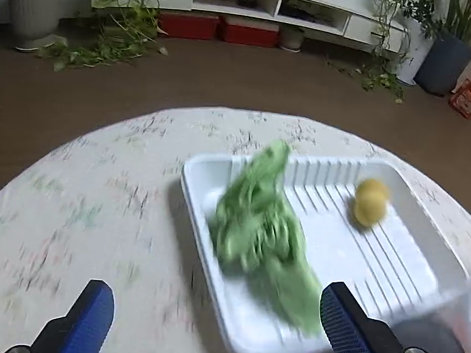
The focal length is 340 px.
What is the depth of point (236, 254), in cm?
24.5
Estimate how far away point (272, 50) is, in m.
1.908
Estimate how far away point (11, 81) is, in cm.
120.8
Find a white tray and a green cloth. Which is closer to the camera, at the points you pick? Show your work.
White tray: at (431, 270), depth ≈ 31.3 cm
Green cloth: at (261, 232), depth ≈ 24.6 cm
Compare the depths: 24.6 < 31.3
Closer: green cloth
